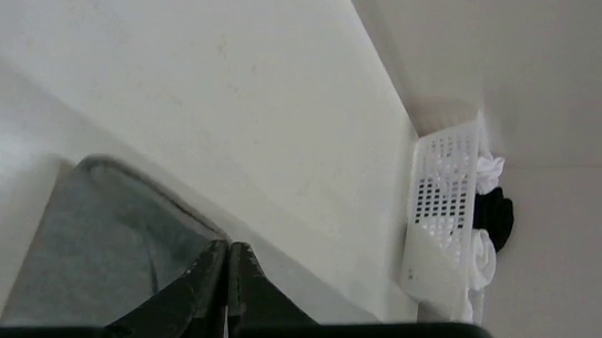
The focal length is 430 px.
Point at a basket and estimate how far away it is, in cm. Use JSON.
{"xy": [442, 188], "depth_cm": 70.4}
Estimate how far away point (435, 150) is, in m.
0.74
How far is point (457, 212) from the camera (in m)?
0.67
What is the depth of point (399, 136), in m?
0.69
